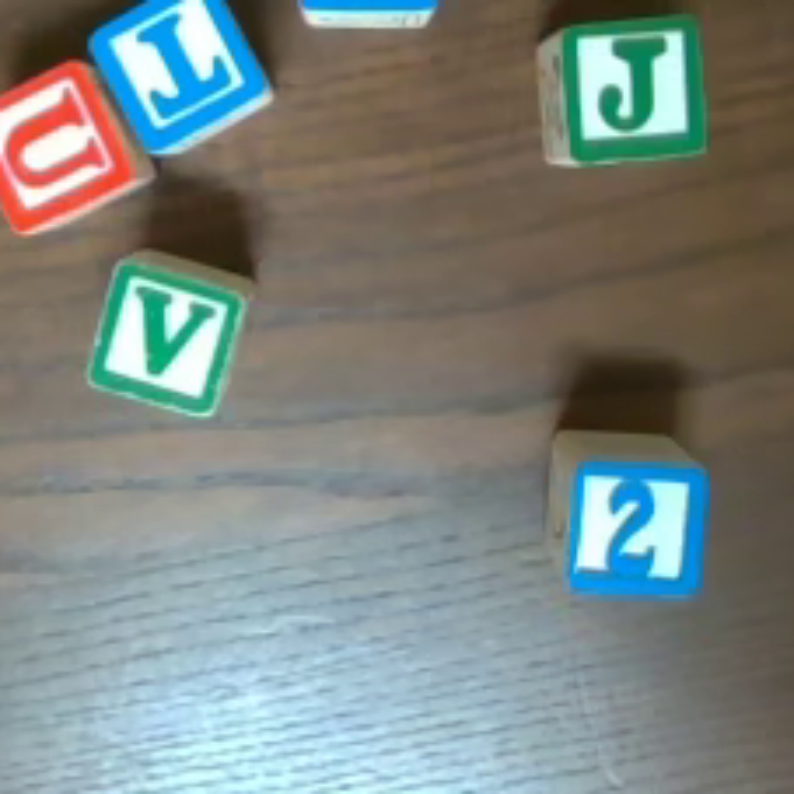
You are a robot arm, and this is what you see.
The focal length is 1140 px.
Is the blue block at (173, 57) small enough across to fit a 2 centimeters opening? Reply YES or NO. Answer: NO
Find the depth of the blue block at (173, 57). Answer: Approximately 0.248 meters
